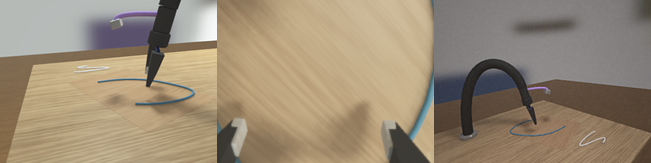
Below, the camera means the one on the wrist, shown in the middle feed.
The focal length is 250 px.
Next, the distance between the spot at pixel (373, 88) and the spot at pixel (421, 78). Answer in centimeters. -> Approx. 4.5 cm
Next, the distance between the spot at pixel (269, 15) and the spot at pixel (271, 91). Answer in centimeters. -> Approx. 6.5 cm
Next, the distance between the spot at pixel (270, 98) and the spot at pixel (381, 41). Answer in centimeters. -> Approx. 10.7 cm
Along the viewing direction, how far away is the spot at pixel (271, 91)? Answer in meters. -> Approx. 0.211 m
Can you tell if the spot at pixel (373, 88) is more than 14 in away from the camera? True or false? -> False
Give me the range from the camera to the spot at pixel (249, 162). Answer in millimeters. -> Approx. 236 mm
